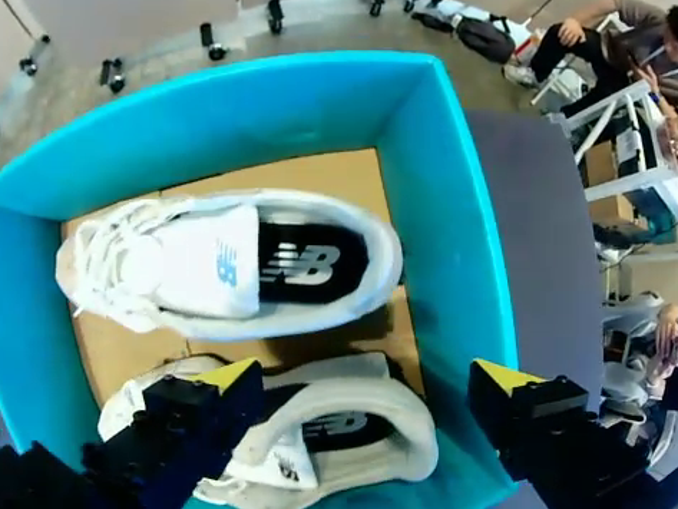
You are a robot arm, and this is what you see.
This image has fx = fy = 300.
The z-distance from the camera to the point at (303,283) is 214 mm.
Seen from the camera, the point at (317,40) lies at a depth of 1105 mm.
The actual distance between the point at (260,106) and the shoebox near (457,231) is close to 144 mm.
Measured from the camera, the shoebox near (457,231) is 170 mm away.
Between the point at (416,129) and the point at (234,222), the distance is 132 mm.
